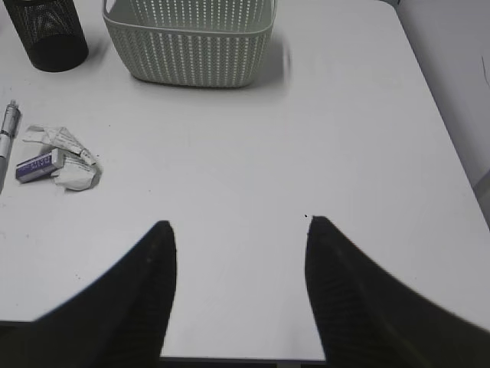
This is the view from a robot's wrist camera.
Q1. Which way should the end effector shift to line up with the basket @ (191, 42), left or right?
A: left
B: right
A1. A: left

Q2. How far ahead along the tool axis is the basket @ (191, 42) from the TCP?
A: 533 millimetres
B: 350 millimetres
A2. B: 350 millimetres

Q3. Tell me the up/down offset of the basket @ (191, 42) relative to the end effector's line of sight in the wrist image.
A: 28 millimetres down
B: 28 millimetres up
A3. B: 28 millimetres up

